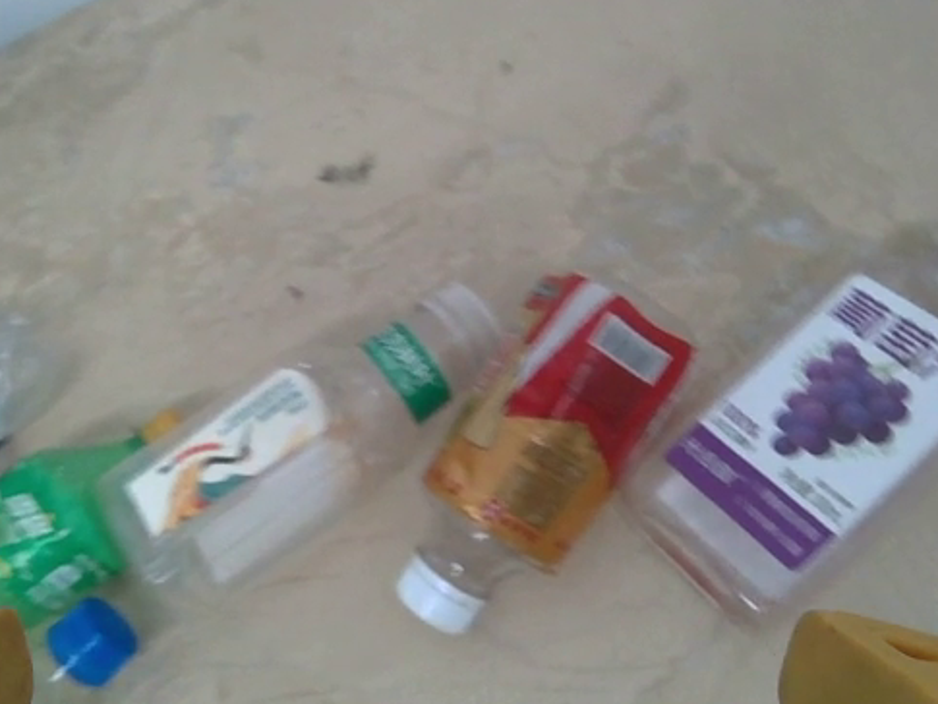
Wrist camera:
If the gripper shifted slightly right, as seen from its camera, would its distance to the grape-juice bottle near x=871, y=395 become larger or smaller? smaller
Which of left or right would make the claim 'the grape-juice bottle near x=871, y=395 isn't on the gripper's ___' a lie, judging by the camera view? right
